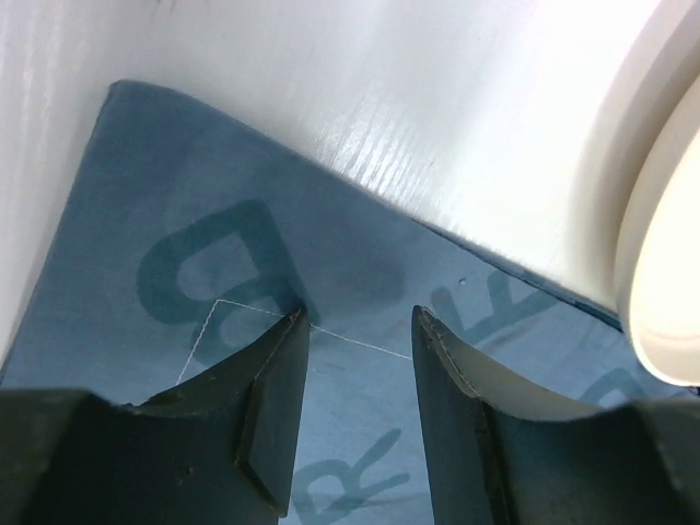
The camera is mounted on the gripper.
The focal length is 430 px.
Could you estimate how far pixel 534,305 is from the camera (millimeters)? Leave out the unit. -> 181
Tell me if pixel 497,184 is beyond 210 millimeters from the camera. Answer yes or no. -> No
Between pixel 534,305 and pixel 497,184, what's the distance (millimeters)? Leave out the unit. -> 63
